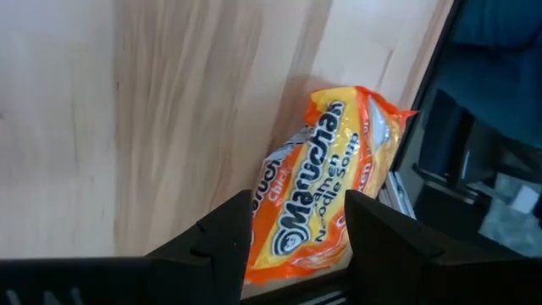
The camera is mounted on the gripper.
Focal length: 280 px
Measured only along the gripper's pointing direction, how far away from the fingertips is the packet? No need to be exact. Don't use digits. four centimetres
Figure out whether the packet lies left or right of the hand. right
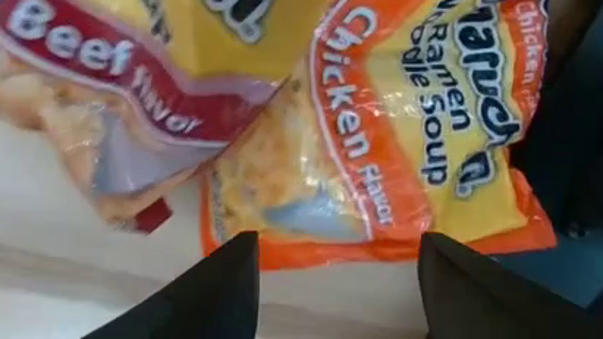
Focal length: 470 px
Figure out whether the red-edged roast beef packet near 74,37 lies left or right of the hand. left
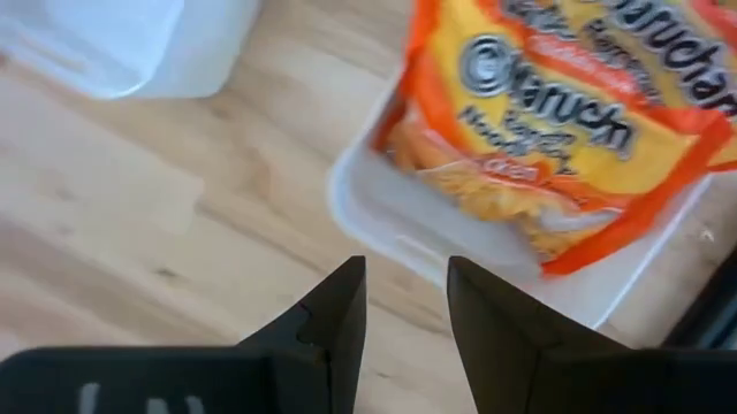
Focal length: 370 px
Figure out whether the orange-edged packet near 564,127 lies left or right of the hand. right
